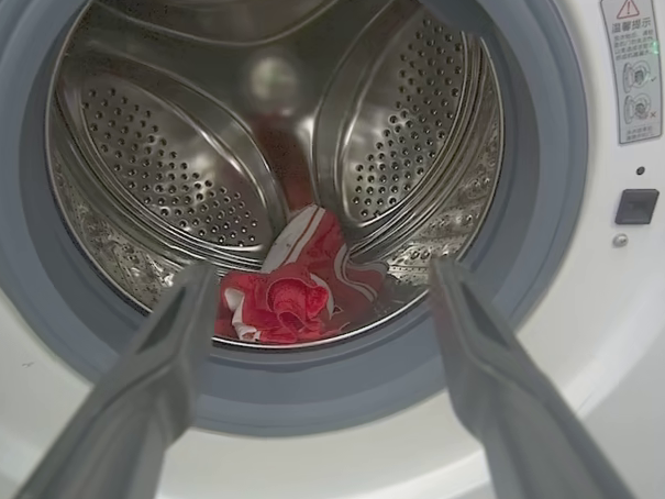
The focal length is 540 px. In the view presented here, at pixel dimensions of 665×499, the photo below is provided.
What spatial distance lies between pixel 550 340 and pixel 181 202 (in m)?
0.508

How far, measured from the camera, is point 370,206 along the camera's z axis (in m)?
0.740

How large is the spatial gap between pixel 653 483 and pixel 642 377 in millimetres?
123

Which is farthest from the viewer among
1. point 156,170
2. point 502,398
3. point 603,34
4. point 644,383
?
point 156,170

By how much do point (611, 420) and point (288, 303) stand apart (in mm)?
261

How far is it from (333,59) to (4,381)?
1.570 feet

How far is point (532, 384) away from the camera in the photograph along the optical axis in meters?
0.074

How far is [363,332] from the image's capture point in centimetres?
44.7

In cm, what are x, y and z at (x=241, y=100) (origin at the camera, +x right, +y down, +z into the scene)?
(-11.0, -17.8, 64.9)

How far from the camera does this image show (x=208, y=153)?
0.686m

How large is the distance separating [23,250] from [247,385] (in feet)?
0.564

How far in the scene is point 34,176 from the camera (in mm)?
309

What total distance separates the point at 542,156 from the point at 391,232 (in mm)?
438

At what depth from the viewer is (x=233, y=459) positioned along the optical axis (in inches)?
15.43

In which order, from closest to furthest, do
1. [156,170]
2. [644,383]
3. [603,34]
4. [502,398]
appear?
[502,398] → [603,34] → [644,383] → [156,170]

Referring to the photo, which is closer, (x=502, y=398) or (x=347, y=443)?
(x=502, y=398)

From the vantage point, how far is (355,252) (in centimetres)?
74.7

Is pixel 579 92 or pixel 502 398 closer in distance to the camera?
pixel 502 398

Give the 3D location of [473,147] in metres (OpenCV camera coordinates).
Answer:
(0.178, -0.129, 0.687)

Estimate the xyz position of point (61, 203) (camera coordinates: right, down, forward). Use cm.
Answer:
(-18.2, -3.1, 36.3)

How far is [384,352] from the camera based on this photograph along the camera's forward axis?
0.409 meters

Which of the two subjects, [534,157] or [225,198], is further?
[225,198]

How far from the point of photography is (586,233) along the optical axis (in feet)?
1.092
